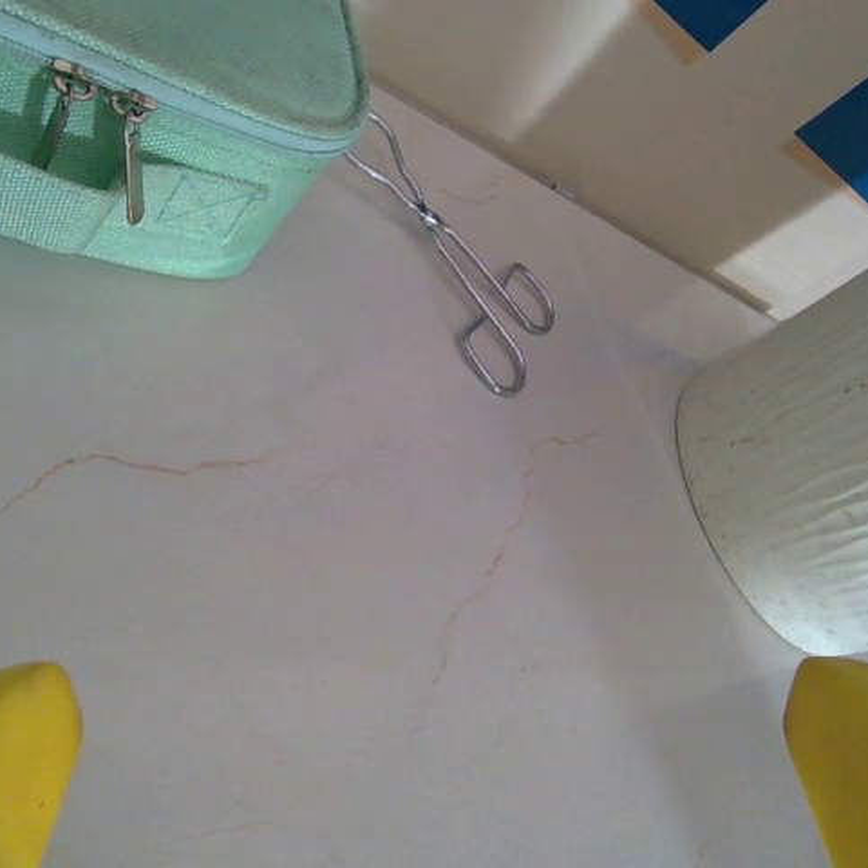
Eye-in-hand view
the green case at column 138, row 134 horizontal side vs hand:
Left
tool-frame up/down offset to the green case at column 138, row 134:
0.061 m up
